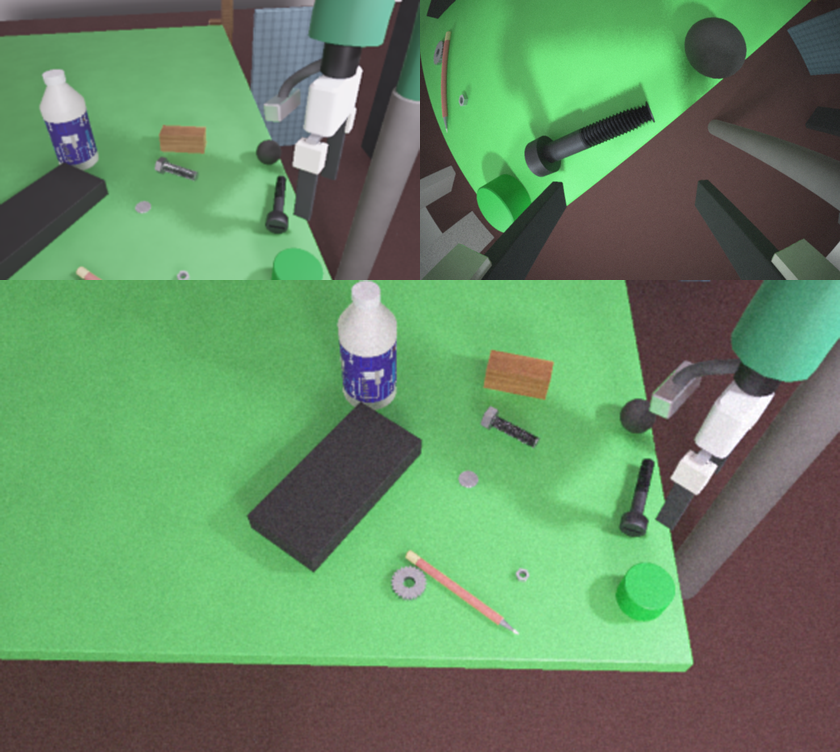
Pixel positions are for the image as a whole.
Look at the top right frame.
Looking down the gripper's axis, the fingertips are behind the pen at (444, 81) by 3 cm.
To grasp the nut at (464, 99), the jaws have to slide left.
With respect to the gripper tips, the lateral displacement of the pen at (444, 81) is 25 cm to the left.
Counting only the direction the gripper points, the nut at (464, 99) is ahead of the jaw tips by 3 cm.
